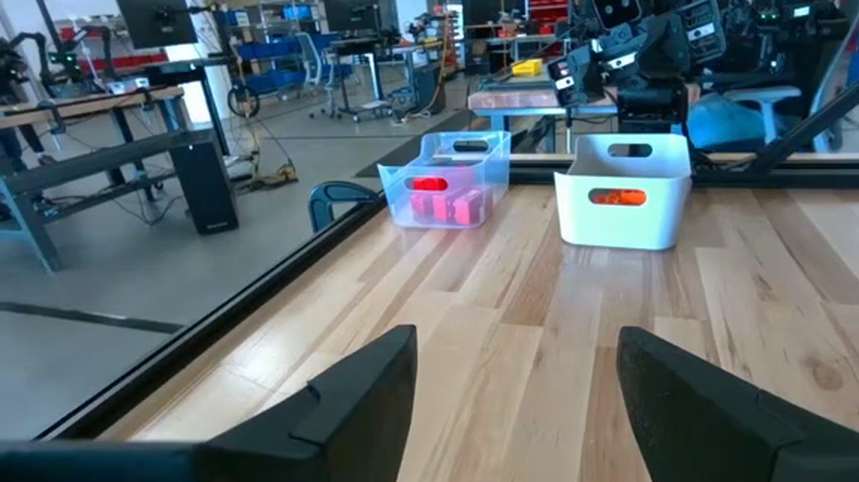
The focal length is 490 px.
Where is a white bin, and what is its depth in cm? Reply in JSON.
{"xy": [620, 193], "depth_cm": 49.7}
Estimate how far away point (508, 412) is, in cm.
31.1
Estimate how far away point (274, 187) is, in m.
3.805
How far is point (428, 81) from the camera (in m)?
5.067
